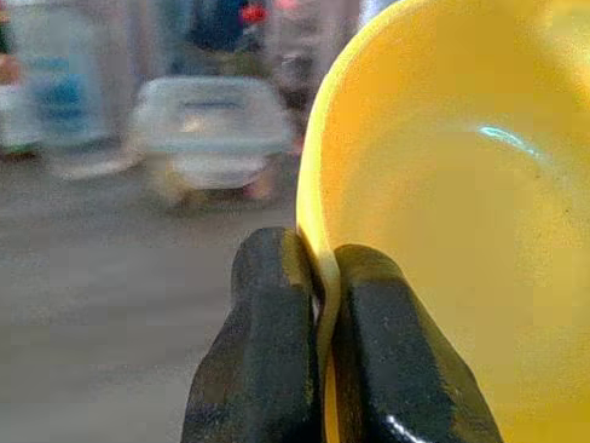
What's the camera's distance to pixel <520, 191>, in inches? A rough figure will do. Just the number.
6

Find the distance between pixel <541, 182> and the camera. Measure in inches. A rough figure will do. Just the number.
6

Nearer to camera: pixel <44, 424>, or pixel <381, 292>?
pixel <381, 292>

